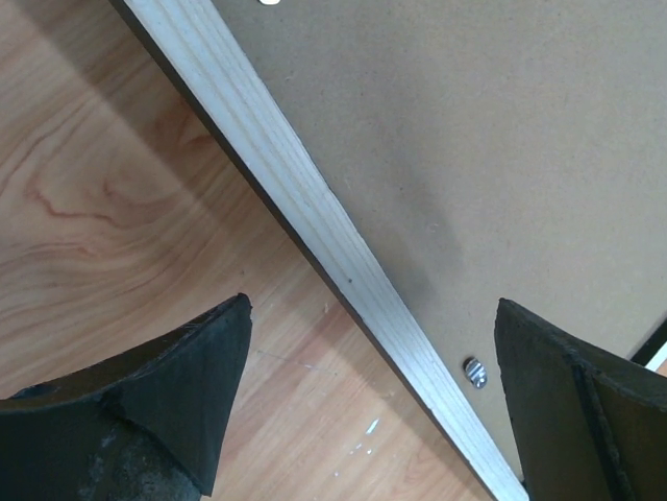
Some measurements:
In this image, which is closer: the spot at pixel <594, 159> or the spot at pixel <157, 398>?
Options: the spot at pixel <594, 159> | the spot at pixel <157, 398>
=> the spot at pixel <157, 398>
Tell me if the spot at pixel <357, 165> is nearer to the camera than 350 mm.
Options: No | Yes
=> Yes
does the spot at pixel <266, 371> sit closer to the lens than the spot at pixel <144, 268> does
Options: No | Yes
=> No
